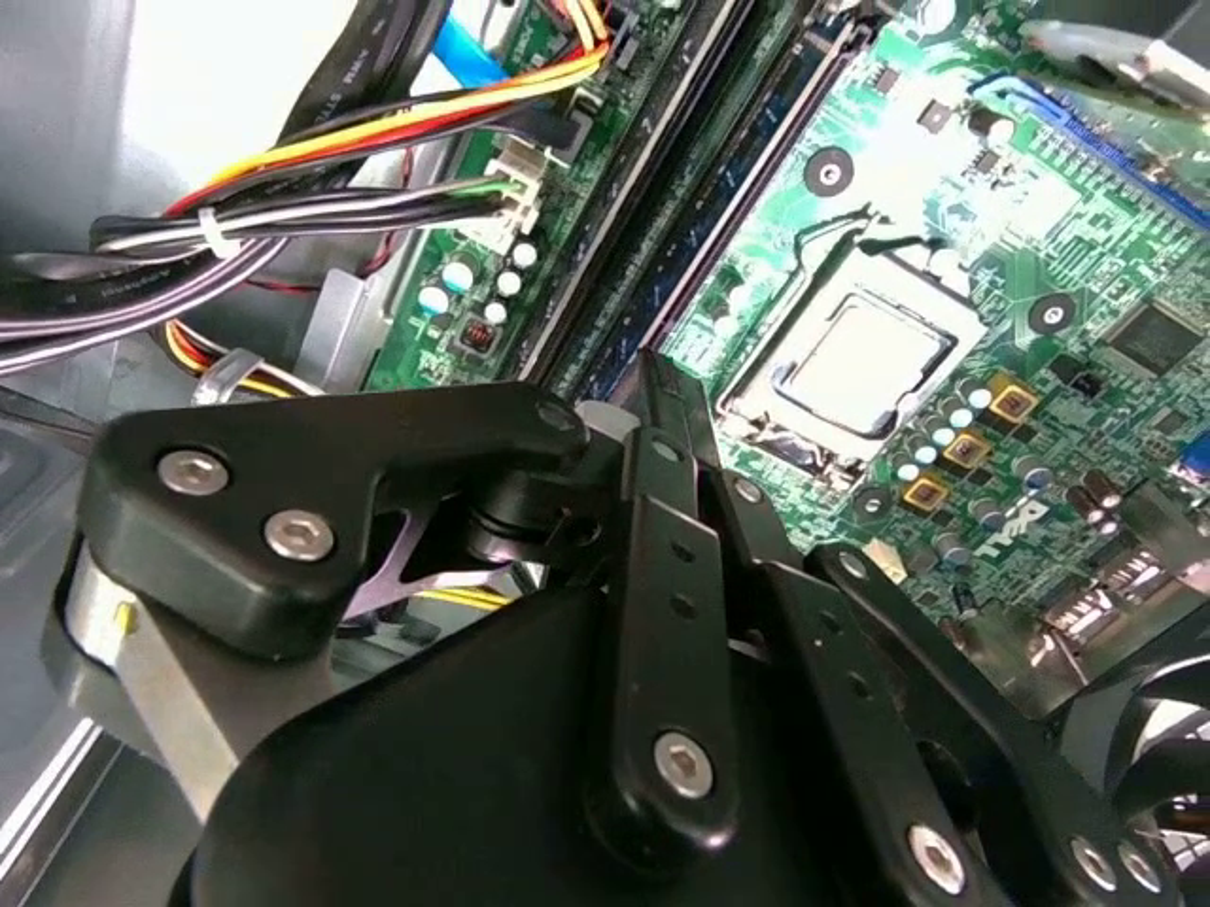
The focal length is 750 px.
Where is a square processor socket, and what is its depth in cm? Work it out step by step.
Location: (866, 339)
Endpoints: (807, 444), (911, 266)
Span in pixels = √((911 - 807)² + (444 - 266)²) = 206 px
Actual span ≈ 5.7 cm
Depth = focal length × actual span / span in pixels = 750 × 5.7 / 206 = 20.8 cm
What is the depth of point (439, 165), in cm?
18.9
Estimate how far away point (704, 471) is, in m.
0.130
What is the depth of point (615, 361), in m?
0.205
